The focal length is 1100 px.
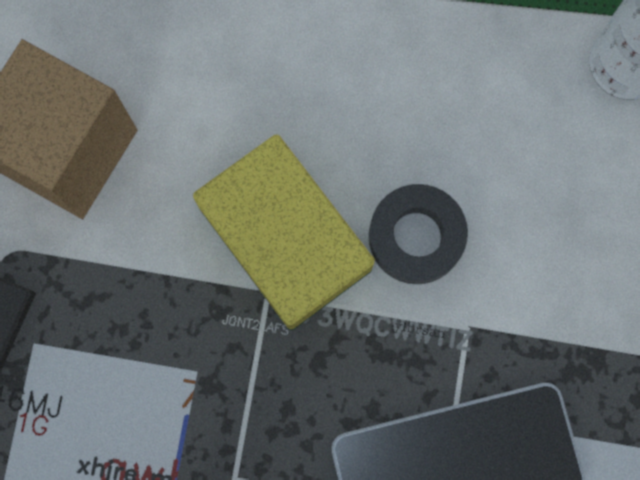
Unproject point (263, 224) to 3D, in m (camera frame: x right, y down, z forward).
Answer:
(-0.035, -0.010, 0.691)

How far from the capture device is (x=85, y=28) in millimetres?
752

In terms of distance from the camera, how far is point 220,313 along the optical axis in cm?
71.7

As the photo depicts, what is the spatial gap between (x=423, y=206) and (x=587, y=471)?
19.8cm

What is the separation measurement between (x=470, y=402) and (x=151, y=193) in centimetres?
24.9

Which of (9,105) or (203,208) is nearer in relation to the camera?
(9,105)

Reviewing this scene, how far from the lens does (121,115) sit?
68.9 cm

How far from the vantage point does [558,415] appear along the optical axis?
2.289 feet

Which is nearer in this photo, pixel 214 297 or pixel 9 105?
pixel 9 105

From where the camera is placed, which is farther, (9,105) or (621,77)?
(621,77)

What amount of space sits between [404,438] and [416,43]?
0.265 meters

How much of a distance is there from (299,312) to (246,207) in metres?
0.074

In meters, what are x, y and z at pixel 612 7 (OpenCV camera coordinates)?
(0.382, -0.303, 1.437)

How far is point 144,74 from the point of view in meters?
0.746

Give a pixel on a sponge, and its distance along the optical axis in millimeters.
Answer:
(284, 231), 691 millimeters

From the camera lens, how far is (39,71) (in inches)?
25.71

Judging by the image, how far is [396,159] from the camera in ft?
2.414

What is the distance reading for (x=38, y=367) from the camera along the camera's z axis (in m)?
0.710
